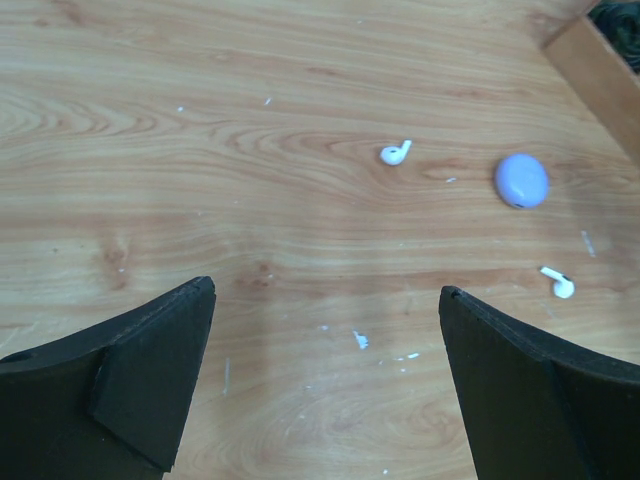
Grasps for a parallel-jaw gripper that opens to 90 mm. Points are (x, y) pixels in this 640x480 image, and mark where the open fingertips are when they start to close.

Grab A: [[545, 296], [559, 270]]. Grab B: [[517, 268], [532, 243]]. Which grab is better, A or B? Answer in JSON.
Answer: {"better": "A", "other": "misses"}

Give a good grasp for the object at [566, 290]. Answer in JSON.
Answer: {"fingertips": [[539, 299], [572, 273]]}

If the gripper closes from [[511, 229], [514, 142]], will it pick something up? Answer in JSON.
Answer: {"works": true}

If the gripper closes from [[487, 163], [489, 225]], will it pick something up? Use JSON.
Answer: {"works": false, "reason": "slips"}

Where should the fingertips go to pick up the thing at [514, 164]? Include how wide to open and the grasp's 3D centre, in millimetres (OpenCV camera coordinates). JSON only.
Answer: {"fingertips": [[495, 151], [533, 219]], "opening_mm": 70, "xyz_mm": [169, -53, 350]}

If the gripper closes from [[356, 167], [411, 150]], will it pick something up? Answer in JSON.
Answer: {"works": false, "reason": "slips"}

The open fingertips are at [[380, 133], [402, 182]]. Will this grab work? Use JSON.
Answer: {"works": true}

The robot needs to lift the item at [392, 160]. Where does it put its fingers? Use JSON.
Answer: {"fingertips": [[380, 131], [410, 178]]}

